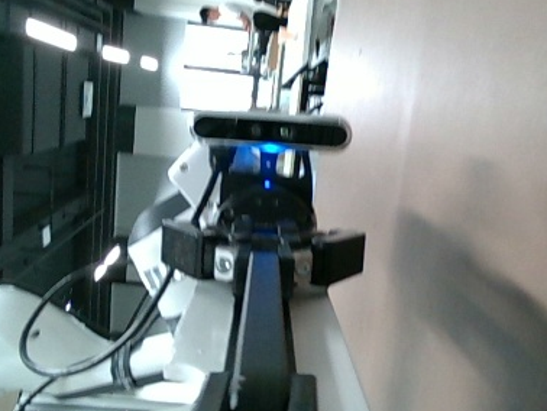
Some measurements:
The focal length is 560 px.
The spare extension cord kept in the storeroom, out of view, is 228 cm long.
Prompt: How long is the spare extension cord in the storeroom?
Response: 228 cm

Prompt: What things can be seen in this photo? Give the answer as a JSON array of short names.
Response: ["robot arm", "black gripper", "camera bar", "black cable", "ceiling lights", "bright window", "person in the background", "pale flat surface"]

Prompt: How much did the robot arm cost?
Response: The photo doesn't show what the robot arm cost, so I can't tell.

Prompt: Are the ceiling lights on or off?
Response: The ceiling lights are on.

Prompt: Looking at this photo, would you say the spot at (201,181) is nearer to the camera than the bar at (261,317)? Answer yes or no.
Response: no

Prompt: Need to know the nearer one: the spot at (391,217) or the spot at (177,410).
Response: the spot at (177,410)

Prompt: quick check: the spot at (214,291) or the spot at (465,194) closer to cam?
Response: the spot at (214,291)

